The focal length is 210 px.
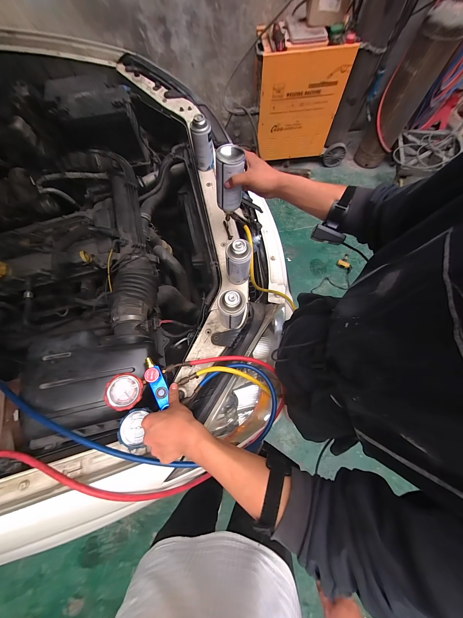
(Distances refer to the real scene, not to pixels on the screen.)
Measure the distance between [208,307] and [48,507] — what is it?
19.31 inches

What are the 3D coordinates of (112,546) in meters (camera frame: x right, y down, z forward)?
(-0.623, 1.245, 1.103)

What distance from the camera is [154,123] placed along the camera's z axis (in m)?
1.090

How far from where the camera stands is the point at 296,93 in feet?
5.609

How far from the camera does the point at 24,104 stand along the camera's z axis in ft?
2.984

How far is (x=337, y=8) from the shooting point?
60.14 inches

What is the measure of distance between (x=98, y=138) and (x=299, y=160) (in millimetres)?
2031

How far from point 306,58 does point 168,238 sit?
1.739 metres

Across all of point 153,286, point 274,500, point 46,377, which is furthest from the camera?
point 153,286

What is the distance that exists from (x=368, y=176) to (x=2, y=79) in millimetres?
2766

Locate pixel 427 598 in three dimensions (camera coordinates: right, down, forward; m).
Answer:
(0.153, 0.226, 0.165)

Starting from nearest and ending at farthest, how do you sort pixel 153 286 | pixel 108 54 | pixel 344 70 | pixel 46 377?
pixel 46 377, pixel 153 286, pixel 108 54, pixel 344 70

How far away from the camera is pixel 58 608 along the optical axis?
1.034m

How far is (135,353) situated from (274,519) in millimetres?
410

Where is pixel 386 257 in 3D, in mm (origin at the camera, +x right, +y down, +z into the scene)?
(242, -80, 328)

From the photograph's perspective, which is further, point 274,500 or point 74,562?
point 74,562

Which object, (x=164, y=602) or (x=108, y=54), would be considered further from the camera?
(x=108, y=54)

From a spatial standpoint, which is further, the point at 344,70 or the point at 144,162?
the point at 344,70

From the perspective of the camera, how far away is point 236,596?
38.3cm

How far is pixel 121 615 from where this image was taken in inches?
16.27

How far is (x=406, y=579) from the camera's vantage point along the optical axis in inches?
7.00

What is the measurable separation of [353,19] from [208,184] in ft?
7.331

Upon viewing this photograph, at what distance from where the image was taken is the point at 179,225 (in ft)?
4.474
